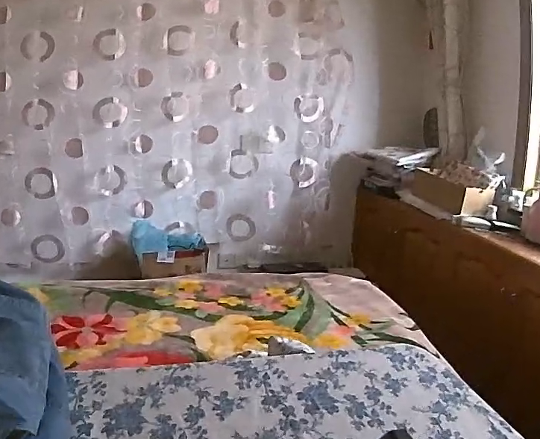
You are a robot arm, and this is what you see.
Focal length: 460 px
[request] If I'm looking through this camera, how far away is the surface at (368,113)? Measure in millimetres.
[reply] Depth: 2348 mm.
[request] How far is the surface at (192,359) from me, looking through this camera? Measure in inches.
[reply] Its depth is about 39.7 in.
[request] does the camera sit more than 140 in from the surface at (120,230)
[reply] No
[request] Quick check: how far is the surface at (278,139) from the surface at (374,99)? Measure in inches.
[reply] approx 23.0 in
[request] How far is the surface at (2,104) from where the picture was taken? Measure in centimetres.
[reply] Estimated at 172.2 cm.
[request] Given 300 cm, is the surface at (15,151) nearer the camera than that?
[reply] Yes
